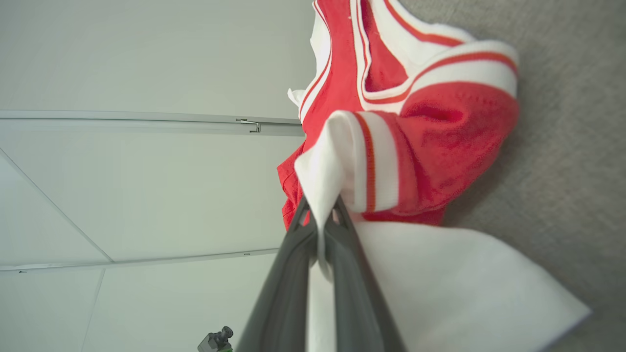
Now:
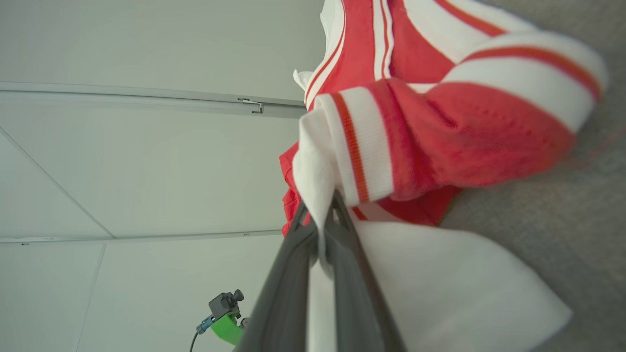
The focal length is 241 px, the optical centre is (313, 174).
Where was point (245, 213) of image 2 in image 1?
[244, 232]
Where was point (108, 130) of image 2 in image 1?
[110, 154]
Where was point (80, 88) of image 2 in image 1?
[85, 114]
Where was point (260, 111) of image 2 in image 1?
[257, 130]
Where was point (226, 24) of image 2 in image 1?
[223, 52]
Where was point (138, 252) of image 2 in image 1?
[136, 276]
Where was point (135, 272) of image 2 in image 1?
[134, 296]
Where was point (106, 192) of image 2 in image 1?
[106, 215]
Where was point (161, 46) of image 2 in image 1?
[163, 73]
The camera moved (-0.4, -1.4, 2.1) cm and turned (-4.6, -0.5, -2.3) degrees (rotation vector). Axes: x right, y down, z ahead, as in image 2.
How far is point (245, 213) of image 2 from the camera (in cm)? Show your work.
Same point in image 1: (244, 232)
Lens distortion: small
Without the rotation = (244, 232) rotated by (4.6, 0.5, 2.3) degrees = (245, 209)
Shift in y = 209 - 213 = -4 px, too small to triangulate
Estimated depth ≈ 111.7 cm
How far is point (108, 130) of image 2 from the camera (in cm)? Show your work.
Same point in image 1: (110, 154)
Lens distortion: too large to triangulate
Estimated depth ≈ 62.7 cm
